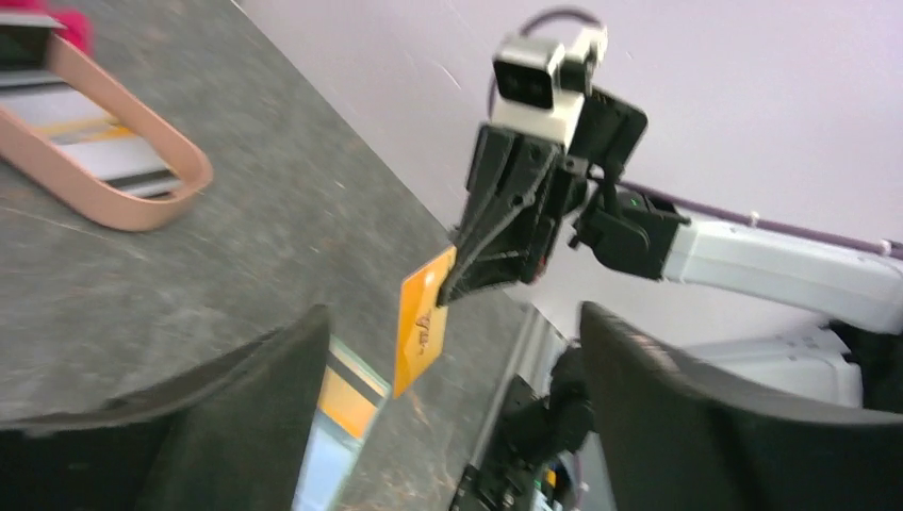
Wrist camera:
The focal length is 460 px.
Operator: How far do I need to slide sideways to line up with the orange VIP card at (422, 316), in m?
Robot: The lateral offset of the orange VIP card at (422, 316) from the gripper fingertips is 0.019 metres to the left.
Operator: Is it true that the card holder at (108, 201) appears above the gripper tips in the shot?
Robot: Yes.
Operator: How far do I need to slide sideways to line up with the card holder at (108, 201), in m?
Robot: The lateral offset of the card holder at (108, 201) from the gripper fingertips is 0.256 metres to the left.
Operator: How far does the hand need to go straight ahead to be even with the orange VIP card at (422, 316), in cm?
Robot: For the fingertips to be even with the orange VIP card at (422, 316), the arm must advance 6.4 centimetres.
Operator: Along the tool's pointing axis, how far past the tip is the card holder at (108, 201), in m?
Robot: The along-axis distance from the fingertips to the card holder at (108, 201) works out to 0.167 metres.
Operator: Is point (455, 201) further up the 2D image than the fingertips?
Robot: Yes.
